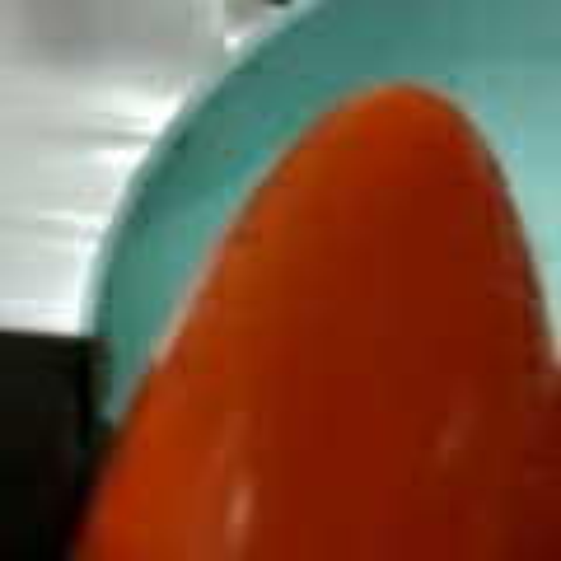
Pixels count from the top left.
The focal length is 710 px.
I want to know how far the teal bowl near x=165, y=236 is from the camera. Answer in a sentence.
The depth of the teal bowl near x=165, y=236 is 4.3 inches.
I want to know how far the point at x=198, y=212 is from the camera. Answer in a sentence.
The depth of the point at x=198, y=212 is 4.5 inches.
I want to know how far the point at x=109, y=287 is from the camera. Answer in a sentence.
The depth of the point at x=109, y=287 is 3.9 inches.
